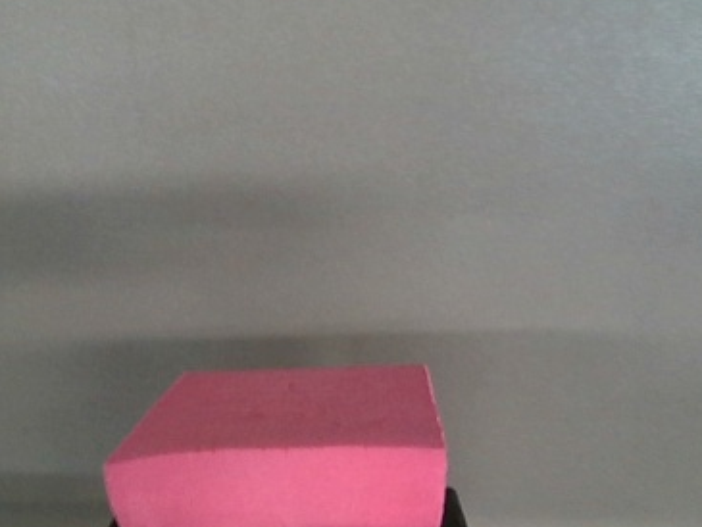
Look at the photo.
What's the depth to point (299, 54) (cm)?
around 23.8cm
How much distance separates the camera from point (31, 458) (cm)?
around 27.1cm
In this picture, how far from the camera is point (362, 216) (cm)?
around 24.5cm
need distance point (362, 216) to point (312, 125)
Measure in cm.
around 3.4cm
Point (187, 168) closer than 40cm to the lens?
yes
